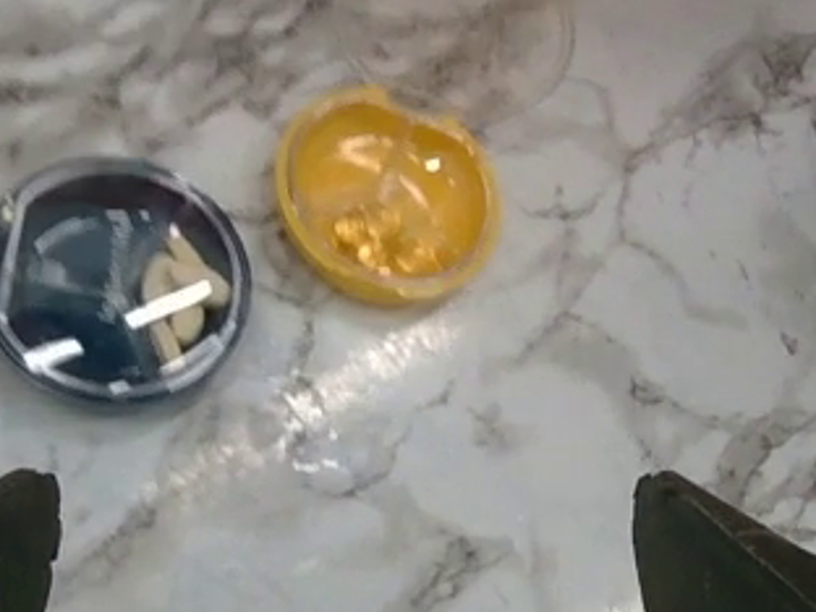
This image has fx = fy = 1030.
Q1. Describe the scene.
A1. Two round containers sit on a white and grey marble-patterned surface. The dark blue one holds beige pill-like pieces, and the yellow one holds shiny amber pieces. Dark gripper fingers show at the two lower corners.

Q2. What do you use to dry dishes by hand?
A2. A dish towel

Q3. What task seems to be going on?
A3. Perhaps sorting or handling pill containers

Q4. Looking at the picture, what's the actual width of the translucent orange dish @ (385, 200)? [cm] Return JSON.
A4. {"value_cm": 7.3}

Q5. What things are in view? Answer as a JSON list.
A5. ["round dark blue container with a clear lid", "beige pill-like pieces", "round yellow container", "shiny amber pieces", "marble-patterned surface", "two dark gripper fingers"]

Q6. Depth estimate for the translucent orange dish @ (385, 200), please. [cm] Return JSON.
A6. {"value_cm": 33.2}

